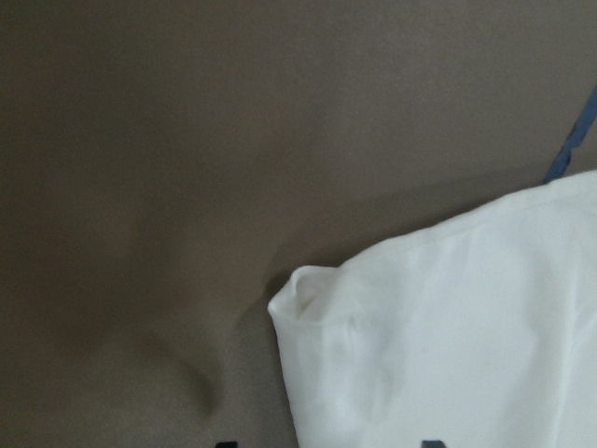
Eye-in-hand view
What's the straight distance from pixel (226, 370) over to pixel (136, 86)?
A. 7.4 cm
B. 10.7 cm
B

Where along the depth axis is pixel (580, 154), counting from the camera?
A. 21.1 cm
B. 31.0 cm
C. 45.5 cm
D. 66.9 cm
A

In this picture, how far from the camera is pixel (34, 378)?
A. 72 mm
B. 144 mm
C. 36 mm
B

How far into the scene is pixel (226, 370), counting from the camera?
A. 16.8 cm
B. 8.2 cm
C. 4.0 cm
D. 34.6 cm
A

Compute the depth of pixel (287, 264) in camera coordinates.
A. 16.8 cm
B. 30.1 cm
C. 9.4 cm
A

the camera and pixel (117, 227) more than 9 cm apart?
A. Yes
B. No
A

